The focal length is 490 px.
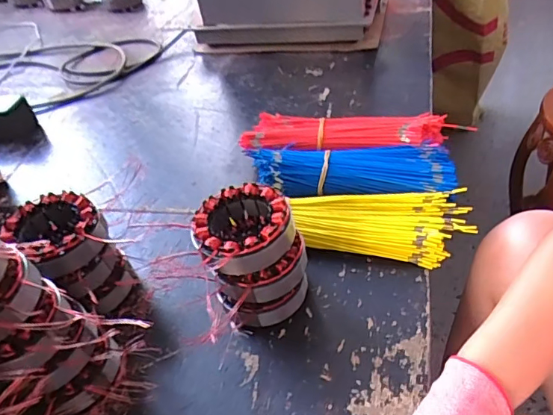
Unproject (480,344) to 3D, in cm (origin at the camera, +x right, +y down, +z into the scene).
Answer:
(13.6, 9.1, 30.3)

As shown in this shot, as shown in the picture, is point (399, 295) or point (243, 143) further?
point (243, 143)

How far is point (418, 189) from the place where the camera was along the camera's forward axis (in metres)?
0.539

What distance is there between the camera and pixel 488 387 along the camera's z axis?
27.8 cm

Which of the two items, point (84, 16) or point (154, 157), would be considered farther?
point (84, 16)

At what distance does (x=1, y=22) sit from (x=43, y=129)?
53.7cm

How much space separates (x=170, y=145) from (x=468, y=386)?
1.915 feet

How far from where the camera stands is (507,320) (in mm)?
304

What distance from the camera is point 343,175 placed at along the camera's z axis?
0.572 m

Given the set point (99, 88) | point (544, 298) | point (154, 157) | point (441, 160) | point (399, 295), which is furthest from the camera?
point (99, 88)

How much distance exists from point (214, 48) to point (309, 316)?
65.3cm

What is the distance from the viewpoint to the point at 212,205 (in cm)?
45.3

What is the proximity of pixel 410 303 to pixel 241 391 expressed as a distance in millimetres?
182

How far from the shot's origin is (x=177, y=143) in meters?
0.762

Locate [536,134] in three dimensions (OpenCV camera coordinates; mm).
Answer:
(546, -153, 983)

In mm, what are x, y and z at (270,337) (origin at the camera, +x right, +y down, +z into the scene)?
(-4, 127, 467)

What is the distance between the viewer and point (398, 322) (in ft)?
1.471

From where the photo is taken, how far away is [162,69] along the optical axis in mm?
955

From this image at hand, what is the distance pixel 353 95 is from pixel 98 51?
1.775 feet

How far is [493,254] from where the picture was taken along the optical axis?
511 mm

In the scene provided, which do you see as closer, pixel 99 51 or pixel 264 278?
pixel 264 278

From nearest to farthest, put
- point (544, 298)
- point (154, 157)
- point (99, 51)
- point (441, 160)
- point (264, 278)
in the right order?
point (544, 298)
point (264, 278)
point (441, 160)
point (154, 157)
point (99, 51)

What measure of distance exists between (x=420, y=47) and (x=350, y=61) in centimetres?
12.6
